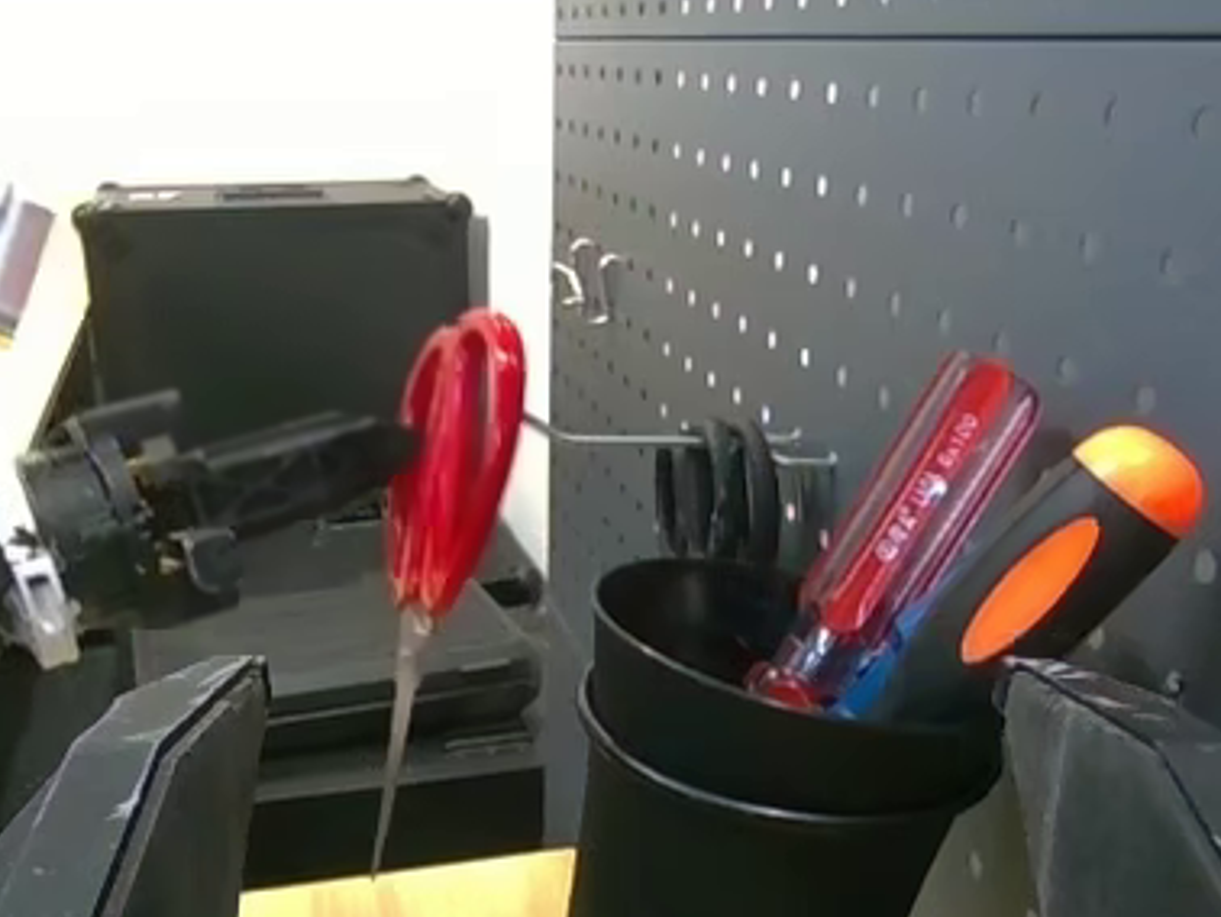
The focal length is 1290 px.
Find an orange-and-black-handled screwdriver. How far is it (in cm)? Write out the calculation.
Position in the image: (1077, 547)
Opposite edges: (978, 547), (1076, 645)
Apparent span = √((1076 - 978)² + (645 - 547)²) = 139 px
Actual span ≈ 2.3 cm
Distance from the camera = focal length · actual span / apparent span = 1290 · 2.3 / 139 = 21.3 cm
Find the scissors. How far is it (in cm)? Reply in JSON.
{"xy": [466, 389], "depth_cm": 35.4}
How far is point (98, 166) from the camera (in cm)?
186.6
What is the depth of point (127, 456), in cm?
35.4
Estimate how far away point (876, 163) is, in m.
0.331
